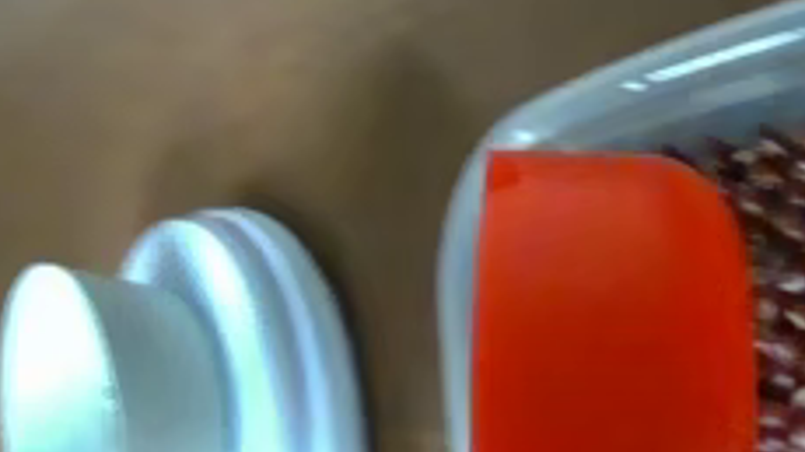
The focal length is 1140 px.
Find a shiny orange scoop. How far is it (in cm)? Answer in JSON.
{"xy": [614, 390], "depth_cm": 11.9}
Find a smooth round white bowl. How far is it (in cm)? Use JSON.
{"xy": [110, 362], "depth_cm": 36.5}
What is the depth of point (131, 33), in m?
0.55
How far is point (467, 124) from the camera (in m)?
0.35
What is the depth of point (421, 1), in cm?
37.2
